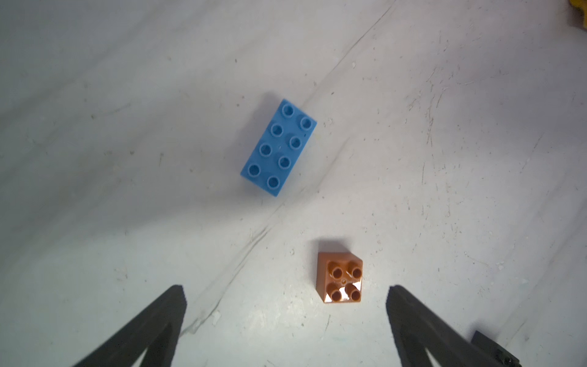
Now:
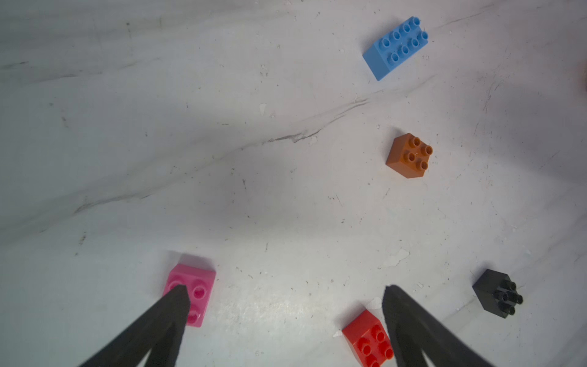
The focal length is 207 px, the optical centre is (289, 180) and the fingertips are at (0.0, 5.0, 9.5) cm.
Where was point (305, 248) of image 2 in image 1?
out of view
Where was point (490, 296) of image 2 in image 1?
out of view
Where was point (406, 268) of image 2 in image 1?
out of view
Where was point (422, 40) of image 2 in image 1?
[304, 131]
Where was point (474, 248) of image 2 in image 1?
[455, 317]
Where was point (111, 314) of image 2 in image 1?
out of view
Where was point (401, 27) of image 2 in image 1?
[270, 131]
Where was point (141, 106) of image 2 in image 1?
out of view
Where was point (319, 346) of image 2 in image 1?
out of view
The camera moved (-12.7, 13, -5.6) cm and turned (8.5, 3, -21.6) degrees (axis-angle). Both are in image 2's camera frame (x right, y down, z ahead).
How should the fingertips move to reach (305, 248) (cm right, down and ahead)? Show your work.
In image 1: out of view, so can't triangulate
Depth ≈ 19.0 cm
Right of the camera ≈ 1.5 cm
Down from the camera ≈ 5.8 cm
Offset = (right, down, depth) - fingertips = (1.5, 5.8, 19.0) - (0.0, 5.0, 9.5) = (1.5, 0.8, 9.5) cm
Would closing now pinch that exact spot? no
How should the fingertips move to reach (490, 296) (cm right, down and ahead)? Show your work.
In image 1: out of view, so can't triangulate
Depth ≈ 22.1 cm
Right of the camera ≈ 21.6 cm
Down from the camera ≈ 11.6 cm
Offset = (right, down, depth) - fingertips = (21.6, 11.6, 22.1) - (0.0, 5.0, 9.5) = (21.6, 6.6, 12.6) cm
Would closing now pinch that exact spot? no
